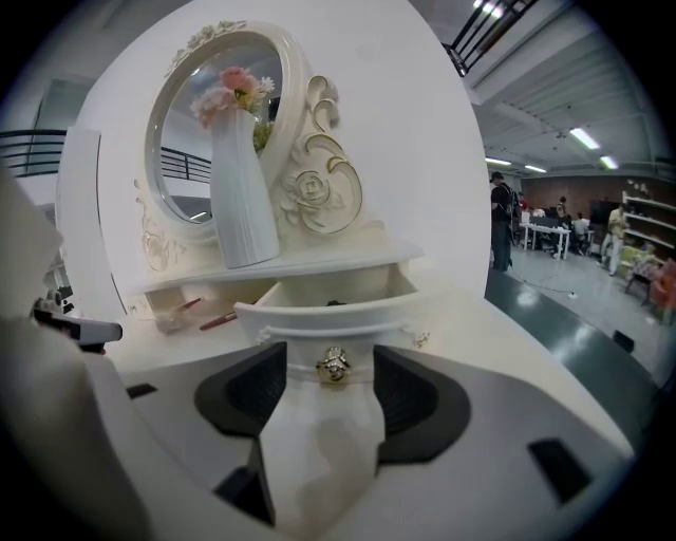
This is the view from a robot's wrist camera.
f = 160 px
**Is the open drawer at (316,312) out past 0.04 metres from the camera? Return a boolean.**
true

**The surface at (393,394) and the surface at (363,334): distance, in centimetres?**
5 centimetres

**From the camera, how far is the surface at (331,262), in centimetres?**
It's about 16 centimetres away.

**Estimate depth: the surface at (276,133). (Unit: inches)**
It's roughly 9 inches from the lens.

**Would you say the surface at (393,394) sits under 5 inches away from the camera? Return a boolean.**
true

